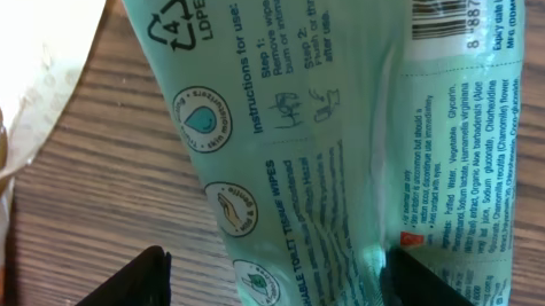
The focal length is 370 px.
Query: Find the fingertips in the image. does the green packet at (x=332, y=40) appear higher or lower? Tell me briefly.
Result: In the image, the green packet at (x=332, y=40) appears higher than the fingertips.
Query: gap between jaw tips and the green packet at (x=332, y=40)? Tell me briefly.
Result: 5.8 cm from the fingertips.
